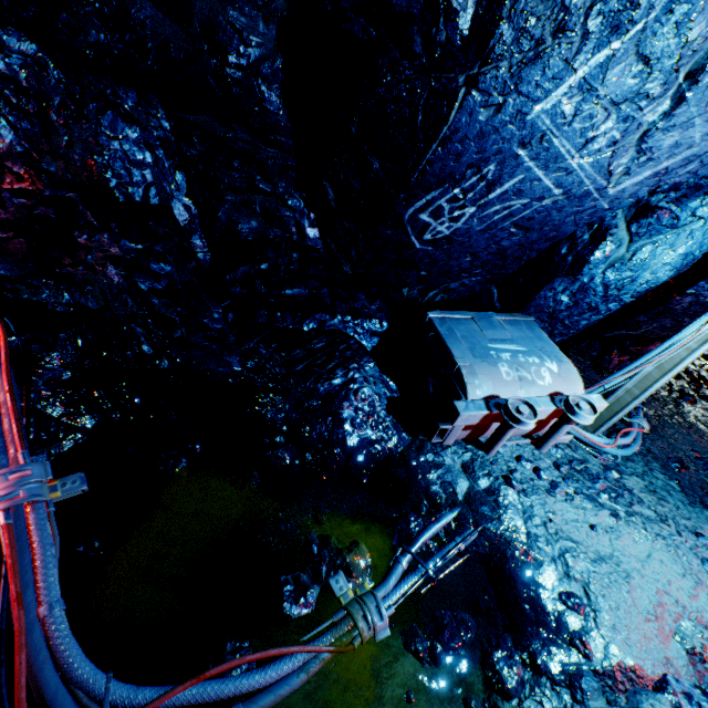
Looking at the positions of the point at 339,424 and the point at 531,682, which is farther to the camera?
the point at 339,424

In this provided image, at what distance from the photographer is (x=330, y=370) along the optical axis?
304cm

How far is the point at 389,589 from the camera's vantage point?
2.15 m

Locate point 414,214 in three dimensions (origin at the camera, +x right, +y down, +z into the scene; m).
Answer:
(0.53, -1.22, 3.09)

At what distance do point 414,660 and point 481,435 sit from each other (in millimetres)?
1862

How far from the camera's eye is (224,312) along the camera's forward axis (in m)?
3.16

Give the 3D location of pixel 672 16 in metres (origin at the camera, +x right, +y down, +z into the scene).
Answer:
(1.61, -1.71, 1.79)

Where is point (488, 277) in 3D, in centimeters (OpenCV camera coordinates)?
(157, -90, 412)

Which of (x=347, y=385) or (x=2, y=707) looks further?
(x=347, y=385)

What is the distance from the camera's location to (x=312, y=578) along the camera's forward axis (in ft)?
6.86

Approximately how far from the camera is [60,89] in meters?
2.40

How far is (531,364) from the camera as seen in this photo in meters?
3.35

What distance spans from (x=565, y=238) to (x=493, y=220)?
85cm

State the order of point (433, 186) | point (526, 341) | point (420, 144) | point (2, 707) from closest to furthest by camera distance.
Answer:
point (2, 707), point (420, 144), point (433, 186), point (526, 341)

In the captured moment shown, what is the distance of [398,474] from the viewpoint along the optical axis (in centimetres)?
284

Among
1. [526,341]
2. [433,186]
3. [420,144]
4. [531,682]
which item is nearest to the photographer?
[531,682]

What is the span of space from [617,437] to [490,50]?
151 inches

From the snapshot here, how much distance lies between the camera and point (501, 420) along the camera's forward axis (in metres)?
3.06

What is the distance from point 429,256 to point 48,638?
3.73 m

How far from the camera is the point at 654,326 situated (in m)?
4.51

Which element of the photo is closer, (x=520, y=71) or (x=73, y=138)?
(x=520, y=71)

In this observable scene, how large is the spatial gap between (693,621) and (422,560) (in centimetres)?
204

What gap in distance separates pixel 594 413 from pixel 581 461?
77 centimetres
